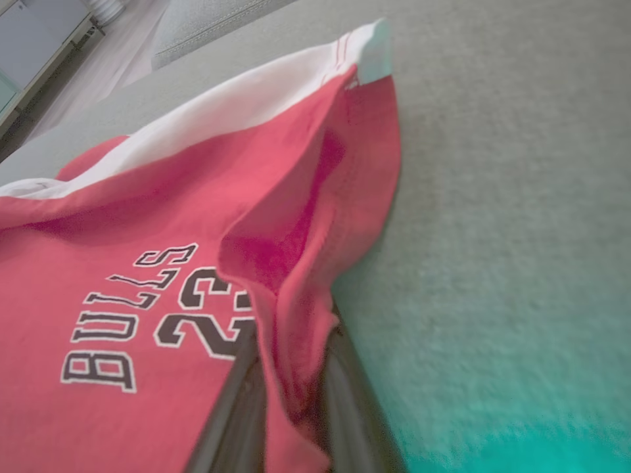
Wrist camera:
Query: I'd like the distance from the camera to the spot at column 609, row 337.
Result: 6.7 cm, roughly.
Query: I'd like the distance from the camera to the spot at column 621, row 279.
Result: 7.2 cm, roughly.
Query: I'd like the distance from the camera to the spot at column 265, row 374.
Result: 6.8 cm, roughly.
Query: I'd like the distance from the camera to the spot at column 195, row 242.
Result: 11.1 cm, roughly.
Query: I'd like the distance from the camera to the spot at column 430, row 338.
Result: 8.0 cm, roughly.
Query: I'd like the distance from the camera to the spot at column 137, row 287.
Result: 10.5 cm, roughly.
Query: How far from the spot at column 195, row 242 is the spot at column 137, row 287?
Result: Best guess: 2.5 cm.
